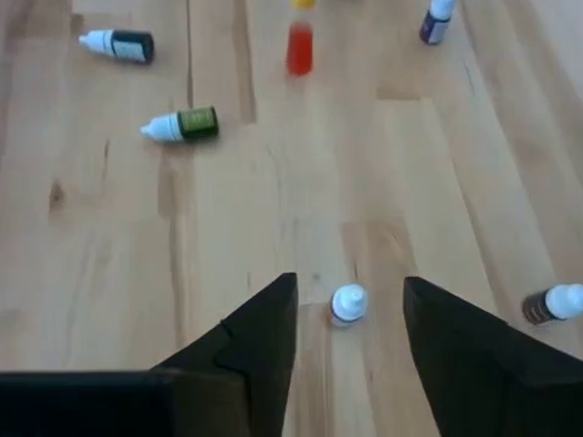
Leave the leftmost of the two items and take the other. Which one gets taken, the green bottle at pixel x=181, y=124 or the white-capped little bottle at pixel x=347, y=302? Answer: the white-capped little bottle
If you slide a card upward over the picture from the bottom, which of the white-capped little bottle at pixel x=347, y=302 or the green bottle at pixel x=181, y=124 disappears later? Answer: the green bottle
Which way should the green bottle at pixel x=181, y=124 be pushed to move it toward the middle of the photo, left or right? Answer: right
